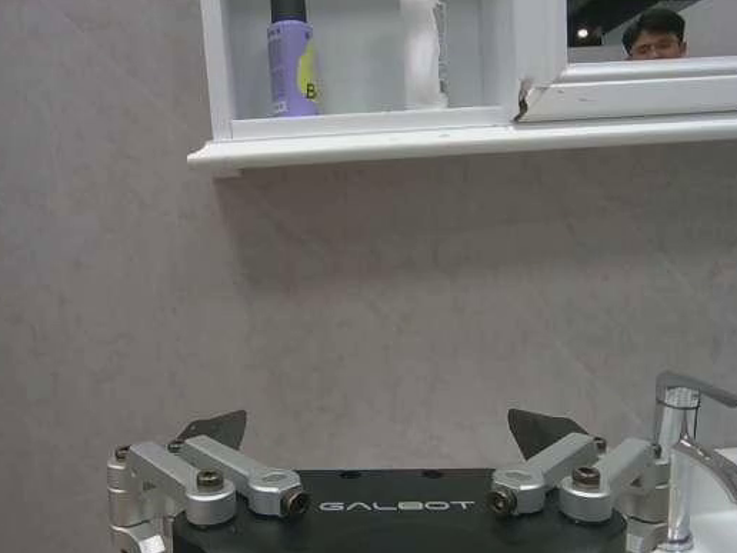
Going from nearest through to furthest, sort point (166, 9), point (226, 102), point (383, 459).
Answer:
1. point (226, 102)
2. point (166, 9)
3. point (383, 459)

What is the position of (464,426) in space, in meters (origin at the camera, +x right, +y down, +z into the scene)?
(0.111, 0.175, 0.649)

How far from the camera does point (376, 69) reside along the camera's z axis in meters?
0.599

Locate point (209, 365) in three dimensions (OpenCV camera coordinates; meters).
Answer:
(-0.177, 0.099, 0.611)

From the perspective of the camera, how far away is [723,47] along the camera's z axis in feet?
1.841

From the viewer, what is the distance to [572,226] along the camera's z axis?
0.638 metres

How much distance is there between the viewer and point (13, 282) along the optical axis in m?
0.581

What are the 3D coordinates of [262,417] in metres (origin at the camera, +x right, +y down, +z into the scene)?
(-0.121, 0.160, 0.623)

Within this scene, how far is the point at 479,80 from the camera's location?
60.9 cm

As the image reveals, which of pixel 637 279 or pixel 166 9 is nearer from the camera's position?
pixel 166 9

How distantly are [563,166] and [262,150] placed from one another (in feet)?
1.124

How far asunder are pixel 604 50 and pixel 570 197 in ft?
0.517

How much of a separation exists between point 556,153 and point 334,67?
25.9cm

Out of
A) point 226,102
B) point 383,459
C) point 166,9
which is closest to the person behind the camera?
point 226,102

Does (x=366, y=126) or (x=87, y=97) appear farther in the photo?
(x=87, y=97)

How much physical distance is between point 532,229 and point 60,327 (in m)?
0.530

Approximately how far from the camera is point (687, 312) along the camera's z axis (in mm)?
664

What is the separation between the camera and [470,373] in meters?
0.643

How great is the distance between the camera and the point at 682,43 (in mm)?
555

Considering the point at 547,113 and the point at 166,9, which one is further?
the point at 166,9

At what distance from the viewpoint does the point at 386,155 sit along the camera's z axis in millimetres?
498

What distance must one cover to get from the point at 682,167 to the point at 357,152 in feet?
1.300

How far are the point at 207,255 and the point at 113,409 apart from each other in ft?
0.665
